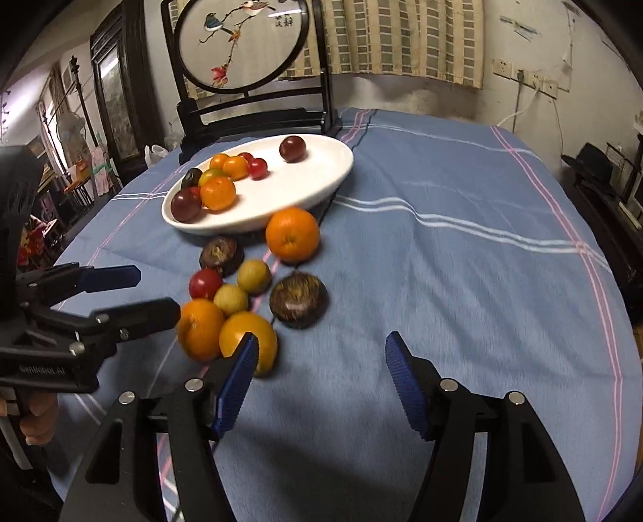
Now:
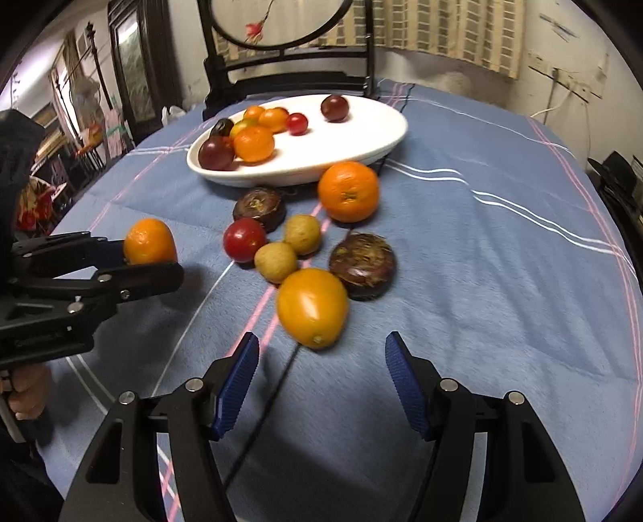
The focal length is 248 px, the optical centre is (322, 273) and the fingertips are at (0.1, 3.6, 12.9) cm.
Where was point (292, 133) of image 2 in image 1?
[253, 177]
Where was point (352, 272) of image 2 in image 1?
[284, 308]
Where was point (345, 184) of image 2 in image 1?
[286, 229]
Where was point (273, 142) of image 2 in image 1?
[234, 190]
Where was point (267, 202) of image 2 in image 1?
[225, 250]
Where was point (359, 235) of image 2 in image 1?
[297, 273]
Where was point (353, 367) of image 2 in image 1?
[292, 387]
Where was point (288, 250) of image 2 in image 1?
[239, 291]
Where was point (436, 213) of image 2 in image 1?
[376, 243]
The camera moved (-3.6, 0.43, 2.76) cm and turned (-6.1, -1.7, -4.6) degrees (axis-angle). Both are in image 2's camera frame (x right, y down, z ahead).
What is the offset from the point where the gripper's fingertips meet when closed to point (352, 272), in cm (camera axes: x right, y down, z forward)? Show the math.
Match in image 1: (284, 308)
Lens distortion: small
Corrected for the turn = (284, 308) rotated by (6.1, 1.7, 4.6) degrees = (290, 278)
Disparity in x = 290 - 352 = -62 px
Pixels from centre = 290 - 322 = -32 px
Depth = (focal length · move right - pixels from centre · move ahead) / disparity = (248 · (-3.6) - (-32) · 2.76) / (-62) = (-892.8 - (-88.32)) / (-62) = -804.48 / (-62) = 13.0 cm
Right of the camera = (x - centre x) · depth / focal length = (352 - 322) · 13.0 / 248 = 1.6 cm
Down from the camera = (y - centre y) · depth / focal length = (272 - 273) · 13.0 / 248 = -0.1 cm
Offset = (right, down, depth) - fingertips = (1.6, -0.1, 13.0) - (0.1, 3.6, 12.9) = (1.5, -3.7, 0.1) cm
If I closed now, would that point be between the fingertips? no
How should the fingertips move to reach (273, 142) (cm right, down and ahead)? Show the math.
Match in image 1: (234, 190)
Lens distortion: too large to triangulate
Estimated depth ≈ 23.0 cm
Right of the camera ≈ -5.2 cm
Down from the camera ≈ -13.7 cm
Offset = (right, down, depth) - fingertips = (-5.2, -13.7, 23.0) - (0.1, 3.6, 12.9) = (-5.3, -17.3, 10.1) cm
If I closed now, would that point be between the fingertips? no
